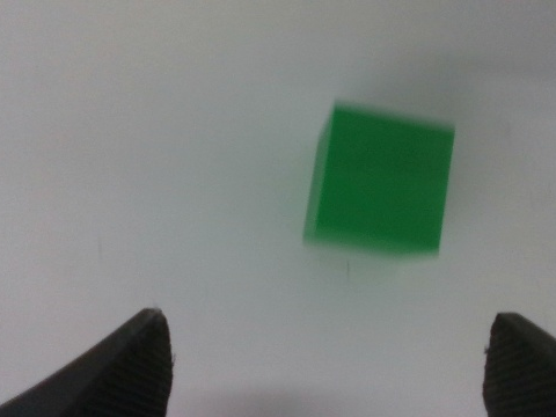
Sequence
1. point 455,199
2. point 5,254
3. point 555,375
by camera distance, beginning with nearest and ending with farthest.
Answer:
point 555,375 < point 5,254 < point 455,199

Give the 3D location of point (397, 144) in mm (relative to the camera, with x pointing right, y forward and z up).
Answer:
(47, 206, 25)

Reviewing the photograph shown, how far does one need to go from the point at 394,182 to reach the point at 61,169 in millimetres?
151

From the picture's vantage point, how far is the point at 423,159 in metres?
0.206

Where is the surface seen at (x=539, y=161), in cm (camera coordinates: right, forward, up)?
(13.4, 26.6, 2.4)

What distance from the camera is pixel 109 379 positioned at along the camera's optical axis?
8.7cm

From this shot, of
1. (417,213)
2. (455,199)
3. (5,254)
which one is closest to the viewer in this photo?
(417,213)

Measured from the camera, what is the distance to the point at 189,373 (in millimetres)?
236

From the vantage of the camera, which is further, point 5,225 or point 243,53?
point 243,53

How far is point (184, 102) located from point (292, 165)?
0.198 ft

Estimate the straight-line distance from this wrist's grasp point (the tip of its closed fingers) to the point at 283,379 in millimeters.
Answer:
129

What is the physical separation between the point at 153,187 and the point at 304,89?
0.288ft

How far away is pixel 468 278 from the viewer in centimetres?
25.3

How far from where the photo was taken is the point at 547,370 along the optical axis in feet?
0.298

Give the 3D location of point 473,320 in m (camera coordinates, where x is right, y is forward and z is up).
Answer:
(0.094, 0.250, -0.054)

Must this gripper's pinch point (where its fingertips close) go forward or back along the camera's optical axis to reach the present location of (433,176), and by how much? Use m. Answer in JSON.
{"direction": "forward", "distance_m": 0.087}

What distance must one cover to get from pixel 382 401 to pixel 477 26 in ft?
0.646

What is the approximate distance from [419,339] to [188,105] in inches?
6.21

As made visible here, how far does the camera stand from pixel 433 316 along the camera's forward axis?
24.9cm

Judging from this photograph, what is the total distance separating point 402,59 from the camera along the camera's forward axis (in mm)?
268

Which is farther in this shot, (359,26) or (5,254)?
(359,26)

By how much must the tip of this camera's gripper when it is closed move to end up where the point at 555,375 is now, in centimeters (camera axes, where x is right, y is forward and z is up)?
(3.6, -3.0, 0.4)

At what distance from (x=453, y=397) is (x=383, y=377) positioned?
34 mm

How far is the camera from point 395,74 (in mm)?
267

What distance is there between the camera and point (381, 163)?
0.204 meters

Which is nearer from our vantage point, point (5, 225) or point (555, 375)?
point (555, 375)

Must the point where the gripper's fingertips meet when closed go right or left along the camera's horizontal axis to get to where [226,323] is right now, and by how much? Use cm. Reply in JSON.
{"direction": "left", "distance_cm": 3.4}
